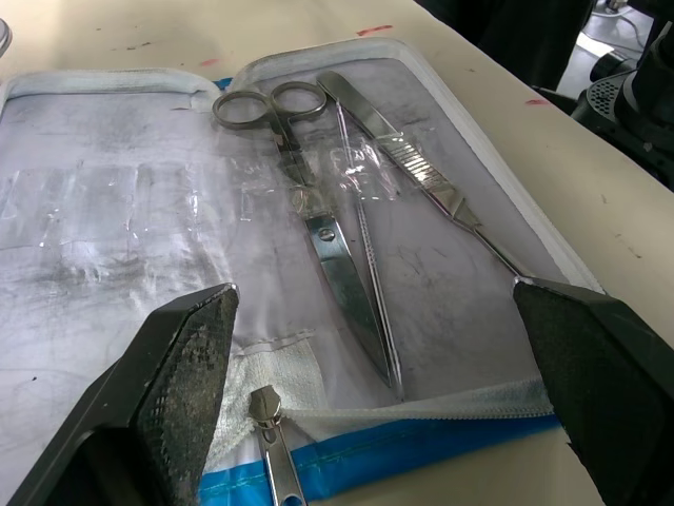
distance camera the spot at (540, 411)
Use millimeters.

86 millimeters

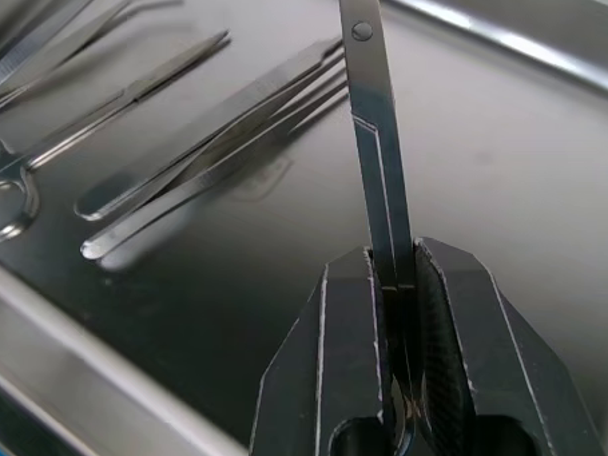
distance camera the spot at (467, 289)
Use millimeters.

73 millimeters

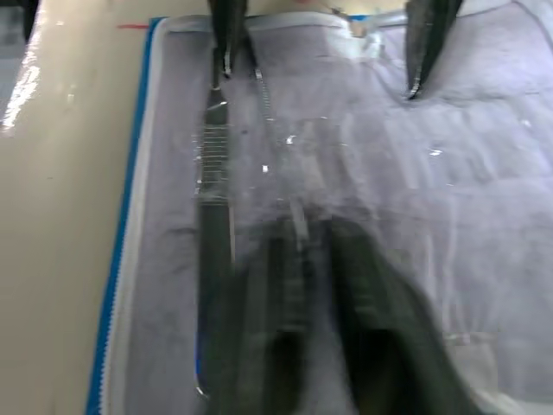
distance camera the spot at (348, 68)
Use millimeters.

131 millimeters

